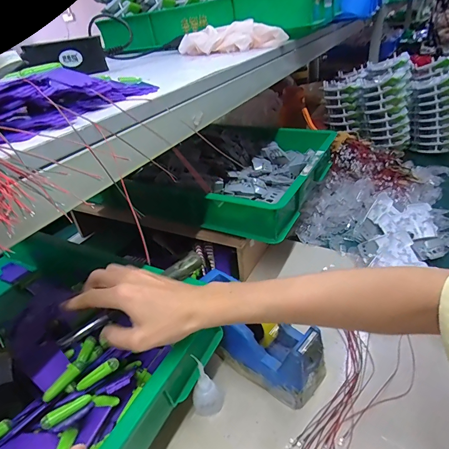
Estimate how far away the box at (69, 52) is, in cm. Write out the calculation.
Endpoints: (26, 63), (104, 53)
Actual size ≈ 12.8 cm
Size in pixels = √((104 − 26)² + (63 − 53)²) = 79 px
Focal length ≈ 330 px
Depth = focal length × actual size / size in pixels = 330 × 12.8 / 79 = 53.5 cm
